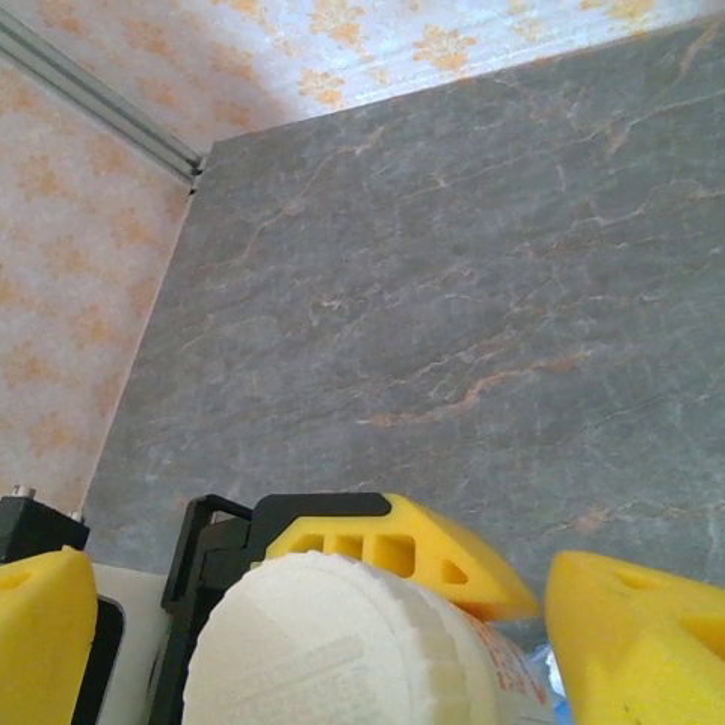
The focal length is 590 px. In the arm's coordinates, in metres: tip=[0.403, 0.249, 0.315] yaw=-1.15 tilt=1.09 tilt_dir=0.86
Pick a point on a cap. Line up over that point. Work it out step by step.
Cap: at (336, 642)
Going straight down, the gripper lands at: (321, 579)
Error right in the picture ≈ 0.009 m
Error up in the picture ≈ -0.009 m
Picture right, in the arm's axes = (cos(yaw), sin(yaw)) = (cos(-1.15), sin(-1.15)) = (0.408, -0.913)
Picture up, in the arm's axes = (-sin(yaw), cos(yaw)) = (0.913, 0.408)
Move = error right × picture right + error up × picture up = 0.009 × (0.408, -0.913) + (-0.009) × (0.913, 0.408) = (-0.005, -0.012) m
Target = tip + move = (0.403, 0.249) + (-0.005, -0.012) = (0.398, 0.237) m
Distance to move = √((-0.005)² + (-0.012)²) = 0.013 m
Lined up before the move (within 0.02 m)? 0.013 < 0.02, so yes
